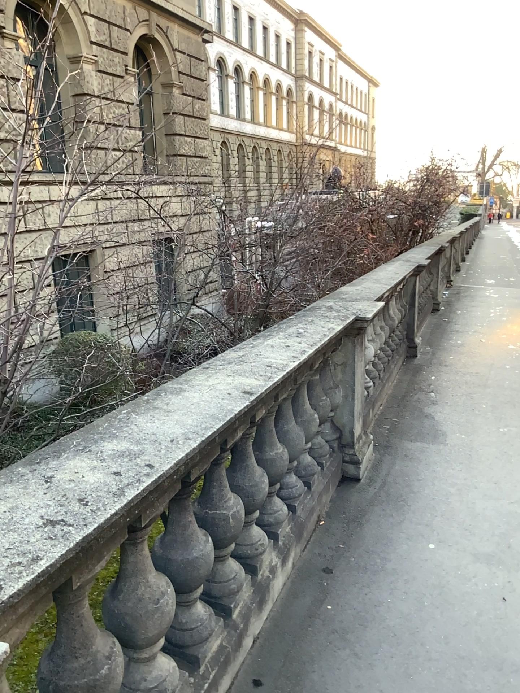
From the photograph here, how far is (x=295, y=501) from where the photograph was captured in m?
2.81

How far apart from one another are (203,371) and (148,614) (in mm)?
805

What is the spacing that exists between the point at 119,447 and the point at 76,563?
33 cm

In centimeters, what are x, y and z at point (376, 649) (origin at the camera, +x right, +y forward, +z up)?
(44, 216, -117)

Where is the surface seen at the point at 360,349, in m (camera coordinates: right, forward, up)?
(0.63, 3.56, -0.06)

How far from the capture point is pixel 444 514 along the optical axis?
3.11 metres

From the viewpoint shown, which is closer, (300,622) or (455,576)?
(300,622)

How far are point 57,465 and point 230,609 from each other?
1.11 meters

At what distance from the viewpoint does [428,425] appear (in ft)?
14.4

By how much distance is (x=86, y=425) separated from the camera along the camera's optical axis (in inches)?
62.7

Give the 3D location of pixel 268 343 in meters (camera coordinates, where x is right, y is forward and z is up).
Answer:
(0.04, 2.46, -0.02)

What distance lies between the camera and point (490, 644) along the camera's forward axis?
219 cm

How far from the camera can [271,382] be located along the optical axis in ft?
6.47

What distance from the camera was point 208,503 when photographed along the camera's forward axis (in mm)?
1927

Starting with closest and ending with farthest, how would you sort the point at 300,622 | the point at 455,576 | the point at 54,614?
the point at 54,614, the point at 300,622, the point at 455,576

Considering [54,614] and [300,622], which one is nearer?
[54,614]

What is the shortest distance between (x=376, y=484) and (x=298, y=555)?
3.02ft

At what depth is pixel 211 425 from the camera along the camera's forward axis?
1569 millimetres

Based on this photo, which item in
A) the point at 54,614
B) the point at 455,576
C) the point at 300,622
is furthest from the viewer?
the point at 455,576

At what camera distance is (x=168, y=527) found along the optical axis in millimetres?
1678

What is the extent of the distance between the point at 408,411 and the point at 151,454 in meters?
3.64

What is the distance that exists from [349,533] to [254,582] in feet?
2.69
